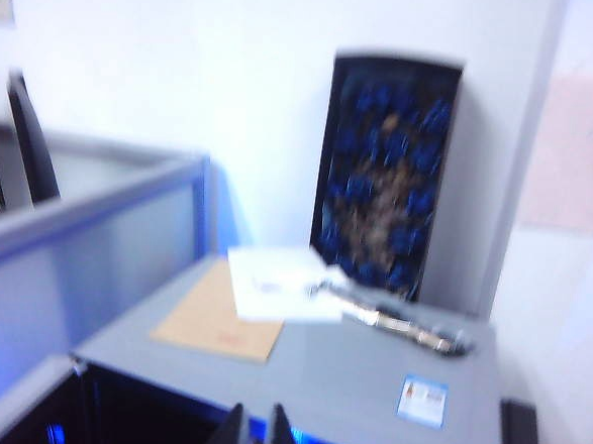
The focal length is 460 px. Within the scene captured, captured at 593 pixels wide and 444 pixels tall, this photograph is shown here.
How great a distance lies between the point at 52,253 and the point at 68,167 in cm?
56.9

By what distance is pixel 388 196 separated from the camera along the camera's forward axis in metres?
0.825

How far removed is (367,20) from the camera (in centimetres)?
83.1

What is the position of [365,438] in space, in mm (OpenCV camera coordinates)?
(64, 201, 424)

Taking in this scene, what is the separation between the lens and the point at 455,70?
72.7 centimetres

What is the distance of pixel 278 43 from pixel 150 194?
0.380m

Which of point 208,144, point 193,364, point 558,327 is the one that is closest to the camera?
point 193,364

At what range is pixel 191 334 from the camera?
1.798 ft

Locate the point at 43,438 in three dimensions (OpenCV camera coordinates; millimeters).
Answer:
(-249, 214, 455)

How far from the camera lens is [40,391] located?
0.450m

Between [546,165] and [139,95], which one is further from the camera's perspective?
[139,95]

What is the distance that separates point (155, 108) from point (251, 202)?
30.3 centimetres

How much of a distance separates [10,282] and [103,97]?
61.5 centimetres

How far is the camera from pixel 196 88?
0.990 m

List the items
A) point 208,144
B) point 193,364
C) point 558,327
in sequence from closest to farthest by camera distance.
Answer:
point 193,364, point 558,327, point 208,144

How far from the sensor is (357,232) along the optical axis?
0.838 metres

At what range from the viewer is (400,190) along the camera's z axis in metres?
0.818

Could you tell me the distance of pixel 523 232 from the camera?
0.676 m

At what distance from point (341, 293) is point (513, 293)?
275mm

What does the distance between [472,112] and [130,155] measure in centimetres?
73.6

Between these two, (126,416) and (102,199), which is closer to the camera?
(126,416)

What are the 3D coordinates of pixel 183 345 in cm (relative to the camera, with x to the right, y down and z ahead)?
(-13.0, 14.2, 52.9)

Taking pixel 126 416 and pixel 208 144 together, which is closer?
pixel 126 416
